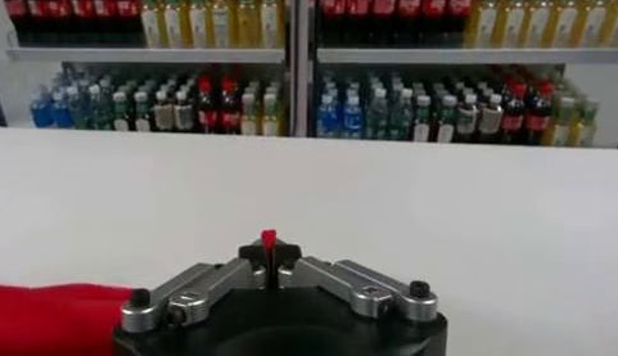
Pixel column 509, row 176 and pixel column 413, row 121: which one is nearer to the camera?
pixel column 509, row 176
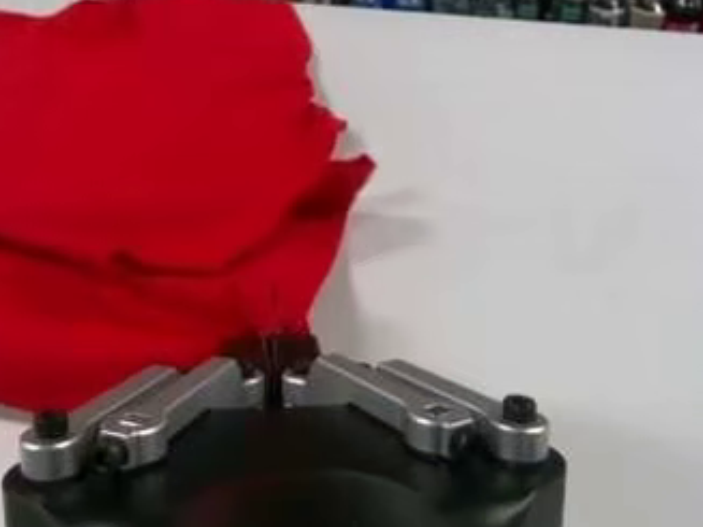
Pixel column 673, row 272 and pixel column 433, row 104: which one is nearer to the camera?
pixel column 673, row 272
